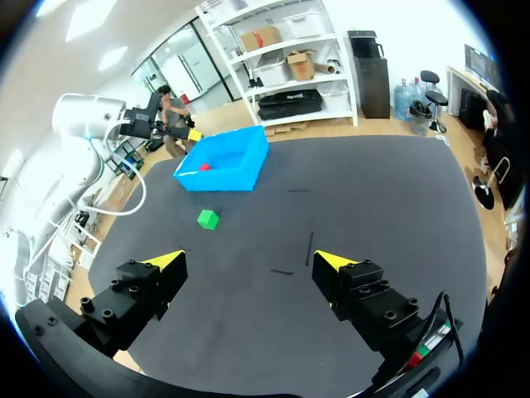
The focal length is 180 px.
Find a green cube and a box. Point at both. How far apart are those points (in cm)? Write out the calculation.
Green cube: pixel (208, 219), depth ≈ 34.8 cm
Box: pixel (219, 181), depth ≈ 39.5 cm
Difference across the image ≈ 8.2 cm
Depth difference = 39.5 − 34.8 = 4.7 cm
Total distance = √(difference across the image² + depth difference²) = √(8.2² + 4.7²) = 9.5 cm
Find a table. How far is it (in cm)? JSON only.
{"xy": [357, 207], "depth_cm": 26.7}
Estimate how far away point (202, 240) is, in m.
0.353
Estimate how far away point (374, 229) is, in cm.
22.9
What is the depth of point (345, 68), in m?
1.099
